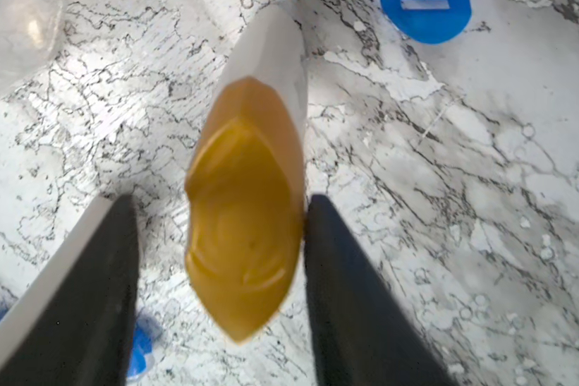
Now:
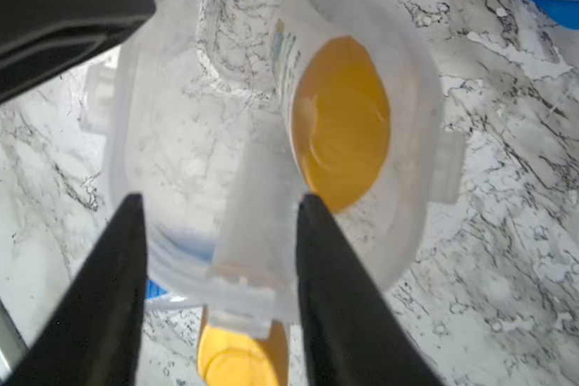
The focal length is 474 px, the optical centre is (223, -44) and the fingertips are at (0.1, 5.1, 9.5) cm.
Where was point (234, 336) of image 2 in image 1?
out of view
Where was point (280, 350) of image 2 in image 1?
out of view
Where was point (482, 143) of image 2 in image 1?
[350, 178]
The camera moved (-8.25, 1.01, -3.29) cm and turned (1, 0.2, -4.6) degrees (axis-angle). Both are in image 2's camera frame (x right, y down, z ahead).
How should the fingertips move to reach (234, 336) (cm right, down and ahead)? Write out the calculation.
Same point in image 1: out of view, so can't triangulate
Estimated depth ≈ 13.2 cm
Right of the camera ≈ 0.3 cm
Down from the camera ≈ 9.9 cm
Offset = (right, down, depth) − fingertips = (0.3, 9.9, 13.2) − (0.1, 5.1, 9.5) = (0.2, 4.8, 3.7) cm
Would the fingertips close on that exact spot? no
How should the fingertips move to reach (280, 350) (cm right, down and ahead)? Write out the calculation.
Same point in image 1: out of view, so can't triangulate
Estimated depth ≈ 13.8 cm
Right of the camera ≈ 1.7 cm
Down from the camera ≈ 10.7 cm
Offset = (right, down, depth) − fingertips = (1.7, 10.7, 13.8) − (0.1, 5.1, 9.5) = (1.6, 5.6, 4.3) cm
Would the fingertips close on that exact spot? no
